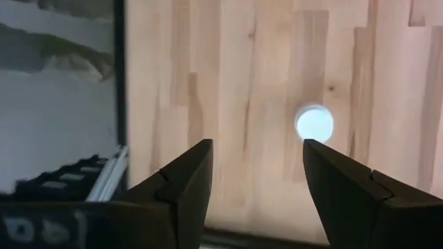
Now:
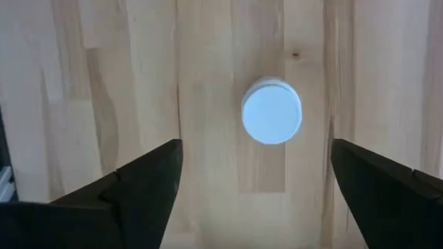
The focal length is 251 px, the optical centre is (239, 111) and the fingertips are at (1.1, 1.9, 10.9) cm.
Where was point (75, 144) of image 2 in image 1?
[173, 136]
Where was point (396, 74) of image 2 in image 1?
[402, 108]
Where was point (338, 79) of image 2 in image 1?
[360, 108]
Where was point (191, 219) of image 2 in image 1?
[246, 196]
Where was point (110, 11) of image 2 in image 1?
[209, 50]
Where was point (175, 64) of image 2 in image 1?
[248, 88]
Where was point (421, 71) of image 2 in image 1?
[420, 107]
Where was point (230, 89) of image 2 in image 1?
[283, 108]
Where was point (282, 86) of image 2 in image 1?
[321, 110]
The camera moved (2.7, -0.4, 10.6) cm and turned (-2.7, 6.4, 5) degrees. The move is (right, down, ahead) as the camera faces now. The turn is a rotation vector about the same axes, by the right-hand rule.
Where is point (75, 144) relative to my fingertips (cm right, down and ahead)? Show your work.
Same point in image 1: (173, 136)
Lens distortion: small
Without the rotation = (173, 136) rotated by (2.7, -6.4, -5) degrees = (144, 132)
Disparity in x = 144 − 75 = 69 px
Pixels from centre = 144 − 239 = -95 px
Depth = (focal length × move right − pixels from centre × move ahead) ÷ disparity = (251 × 2.7 − (-95) × 10.6) ÷ 69 = (677.7 − (-1007)) ÷ 69 = 1684.7 ÷ 69 = 24.4 cm
Right of the camera = (x − centre x) × depth ÷ focal length = (75 − 239) × 24.4 ÷ 251 = -15.9 cm
Down from the camera = (y − centre y) × depth ÷ focal length = (144 − 111) × 24.4 ÷ 251 = 3.2 cm
Offset = (right, down, depth) − fingertips = (-15.9, 3.2, 24.4) − (1.1, 1.9, 10.9) = (-17.0, 1.3, 13.5) cm
Between the fingers? no
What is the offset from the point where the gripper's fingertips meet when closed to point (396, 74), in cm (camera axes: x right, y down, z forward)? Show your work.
Same point in image 1: (402, 108)
Lens distortion: small
Without the rotation = (402, 108) rotated by (2.7, -6.4, -5) degrees = (364, 85)
Disparity in x = 364 − 396 = -32 px
Pixels from centre = 364 − 239 = 125 px
Depth = (focal length × move right − pixels from centre × move ahead) ÷ disparity = (251 × 2.7 − 125 × 10.6) ÷ (-32) = (677.7 − 1325) ÷ (-32) = -647.3 ÷ (-32) = 20.2 cm
Right of the camera = (x − centre x) × depth ÷ focal length = (396 − 239) × 20.2 ÷ 251 = 12.6 cm
Down from the camera = (y − centre y) × depth ÷ focal length = (74 − 111) × 20.2 ÷ 251 = -3.0 cm
Offset = (right, down, depth) − fingertips = (12.6, -3.0, 20.2) − (1.1, 1.9, 10.9) = (11.5, -4.9, 9.3) cm
Between the fingers? no
